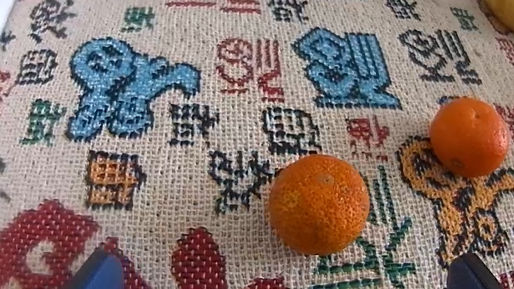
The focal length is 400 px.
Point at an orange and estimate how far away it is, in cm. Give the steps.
Pixel: (319, 203)
Edges: (274, 233), (362, 178)
Size in pixels = sqrt((362 - 274)^2 + (233 - 178)^2) = 104 px
Real size: about 3.2 cm
Distance from the camera = focal length * real size / size in pixels = 400 * 3.2 / 104 = 12.3 cm
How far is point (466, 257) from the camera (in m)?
0.100
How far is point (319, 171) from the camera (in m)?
0.120
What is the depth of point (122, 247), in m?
0.120
